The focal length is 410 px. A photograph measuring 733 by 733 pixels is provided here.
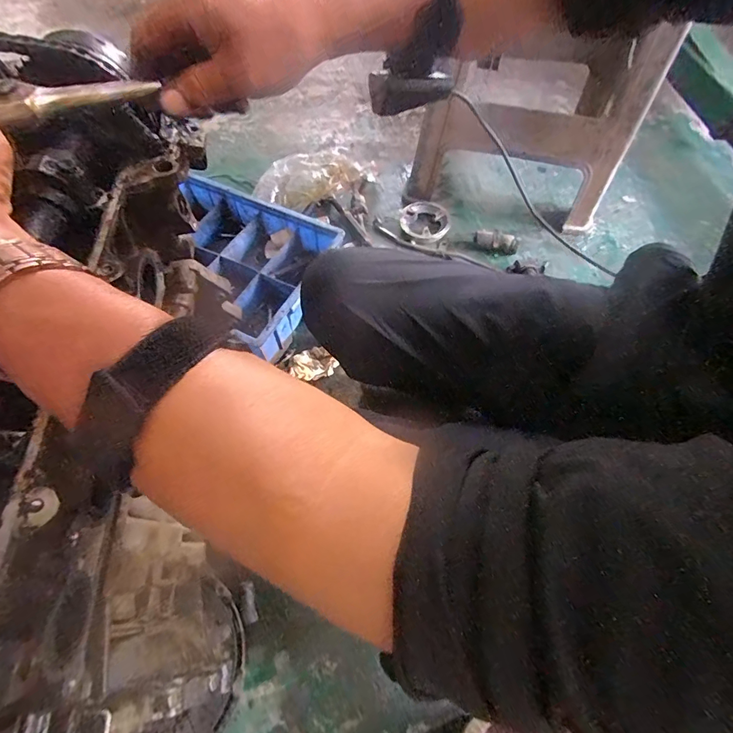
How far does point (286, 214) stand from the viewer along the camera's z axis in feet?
2.93

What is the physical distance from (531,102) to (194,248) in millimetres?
1074

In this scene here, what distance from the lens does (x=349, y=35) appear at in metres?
0.28

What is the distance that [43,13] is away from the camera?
1482mm

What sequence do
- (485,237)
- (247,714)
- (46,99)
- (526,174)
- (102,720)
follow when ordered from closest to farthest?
(46,99)
(102,720)
(247,714)
(485,237)
(526,174)

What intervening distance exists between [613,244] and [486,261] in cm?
28.3

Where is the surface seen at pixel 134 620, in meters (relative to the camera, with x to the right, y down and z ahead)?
(-0.214, 0.235, 0.376)

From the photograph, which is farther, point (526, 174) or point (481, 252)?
point (526, 174)

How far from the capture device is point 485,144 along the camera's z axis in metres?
0.90

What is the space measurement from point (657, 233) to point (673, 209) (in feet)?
0.25

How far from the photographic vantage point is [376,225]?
0.99 meters

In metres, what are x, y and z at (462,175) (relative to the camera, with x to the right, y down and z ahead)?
(0.244, -0.486, 1.033)

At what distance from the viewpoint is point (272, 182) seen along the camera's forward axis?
996 millimetres

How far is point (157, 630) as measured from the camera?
1.282ft

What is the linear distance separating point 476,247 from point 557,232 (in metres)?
0.20

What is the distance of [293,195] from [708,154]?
1024 millimetres

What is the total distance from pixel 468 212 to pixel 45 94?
88.3cm

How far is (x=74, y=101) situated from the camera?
0.798 ft

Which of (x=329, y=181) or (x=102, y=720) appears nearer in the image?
(x=102, y=720)

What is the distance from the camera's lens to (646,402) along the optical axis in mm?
357

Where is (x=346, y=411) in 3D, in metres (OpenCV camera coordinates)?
(-0.008, 0.019, 0.170)

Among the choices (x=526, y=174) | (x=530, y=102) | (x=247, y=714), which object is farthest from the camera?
(x=530, y=102)

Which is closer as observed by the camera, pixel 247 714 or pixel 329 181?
pixel 247 714
